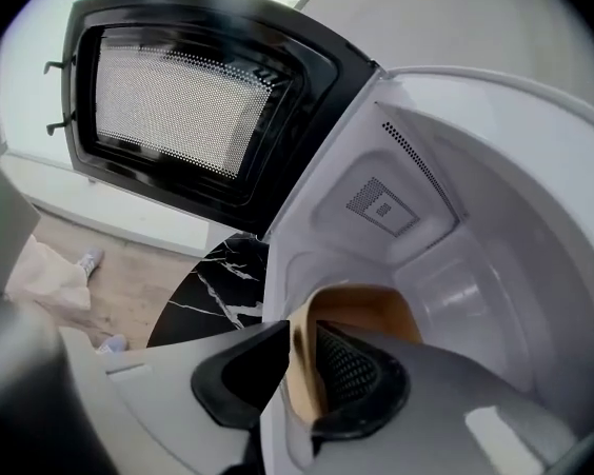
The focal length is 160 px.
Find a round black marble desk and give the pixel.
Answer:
(210,295)

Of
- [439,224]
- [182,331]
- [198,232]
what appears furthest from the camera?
[198,232]

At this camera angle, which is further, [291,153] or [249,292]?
[249,292]

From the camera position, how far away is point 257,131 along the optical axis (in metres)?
0.136

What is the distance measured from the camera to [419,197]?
0.184 m

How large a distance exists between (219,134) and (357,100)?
13.2cm

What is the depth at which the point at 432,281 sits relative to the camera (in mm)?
248

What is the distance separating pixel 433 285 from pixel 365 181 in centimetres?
25.5

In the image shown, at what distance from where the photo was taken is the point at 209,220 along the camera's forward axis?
0.202m

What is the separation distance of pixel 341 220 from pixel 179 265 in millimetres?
874

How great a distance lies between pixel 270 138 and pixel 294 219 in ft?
0.322

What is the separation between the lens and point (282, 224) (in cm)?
20.9

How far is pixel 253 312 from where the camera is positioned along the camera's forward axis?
17.0cm

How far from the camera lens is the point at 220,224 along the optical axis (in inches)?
8.22

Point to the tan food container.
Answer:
(368, 307)

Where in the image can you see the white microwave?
[489,240]

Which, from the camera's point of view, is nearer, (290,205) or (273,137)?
(273,137)

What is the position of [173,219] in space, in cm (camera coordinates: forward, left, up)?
(75.0, 67.9, 10.3)

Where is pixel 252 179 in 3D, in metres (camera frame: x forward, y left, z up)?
(0.170, 0.050, 0.065)

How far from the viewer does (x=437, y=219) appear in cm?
20.5
